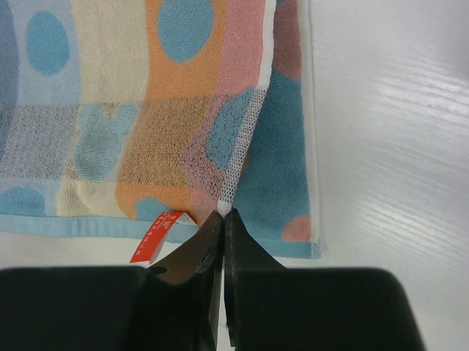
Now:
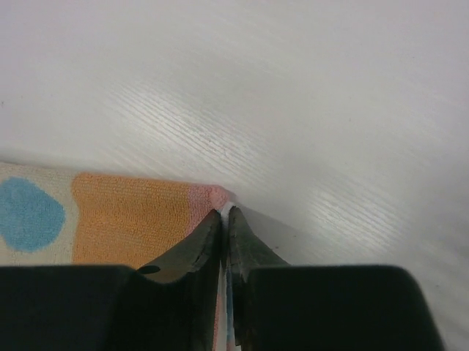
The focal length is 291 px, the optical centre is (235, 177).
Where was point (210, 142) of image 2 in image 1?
out of view
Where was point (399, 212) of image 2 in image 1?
out of view
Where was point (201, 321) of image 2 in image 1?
on the gripper
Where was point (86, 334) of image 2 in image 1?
on the gripper
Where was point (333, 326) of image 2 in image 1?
on the gripper
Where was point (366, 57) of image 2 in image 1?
out of view
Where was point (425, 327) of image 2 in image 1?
on the gripper
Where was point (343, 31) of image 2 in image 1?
out of view
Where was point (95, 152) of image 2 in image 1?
out of view
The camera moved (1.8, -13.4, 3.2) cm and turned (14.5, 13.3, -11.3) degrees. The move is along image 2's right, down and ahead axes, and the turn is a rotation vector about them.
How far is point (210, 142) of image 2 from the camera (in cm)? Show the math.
In image 1: out of view, so can't triangulate
Depth ≈ 15.4 cm
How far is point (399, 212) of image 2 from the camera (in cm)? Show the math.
In image 1: out of view, so can't triangulate
Depth ≈ 13.7 cm
